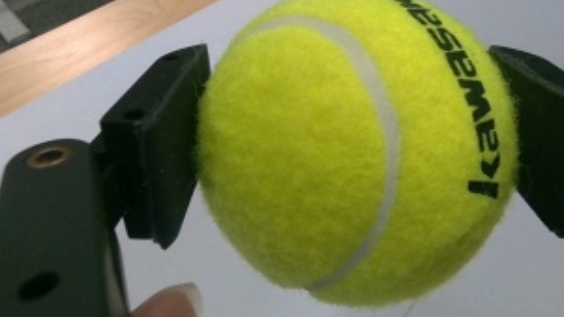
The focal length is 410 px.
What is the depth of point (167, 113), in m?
0.081
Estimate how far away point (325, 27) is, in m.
0.081
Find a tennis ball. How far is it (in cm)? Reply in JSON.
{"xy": [360, 150], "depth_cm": 7.3}
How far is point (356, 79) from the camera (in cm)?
7.5
